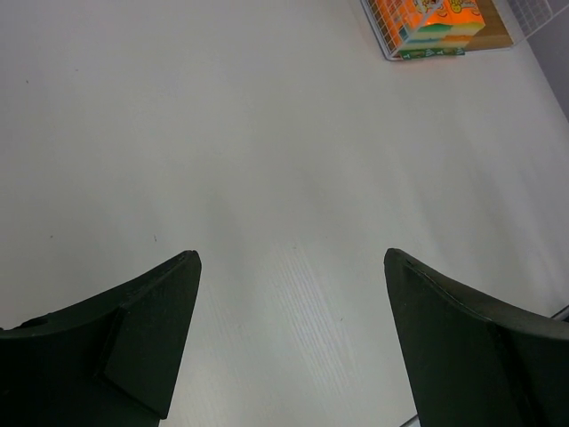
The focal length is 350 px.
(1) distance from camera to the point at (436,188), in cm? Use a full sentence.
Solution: Seen from the camera, the point at (436,188) lies at a depth of 47.5 cm.
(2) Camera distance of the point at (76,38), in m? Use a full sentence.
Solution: From the lens, the point at (76,38) is about 0.352 m away.
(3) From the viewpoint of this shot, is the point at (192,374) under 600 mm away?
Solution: Yes
